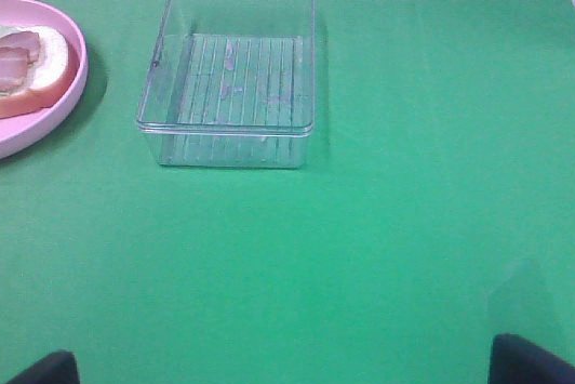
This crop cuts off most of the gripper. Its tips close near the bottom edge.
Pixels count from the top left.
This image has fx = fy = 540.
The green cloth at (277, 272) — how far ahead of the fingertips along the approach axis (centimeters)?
Roughly 24.4 cm.
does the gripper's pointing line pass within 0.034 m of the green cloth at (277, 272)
no
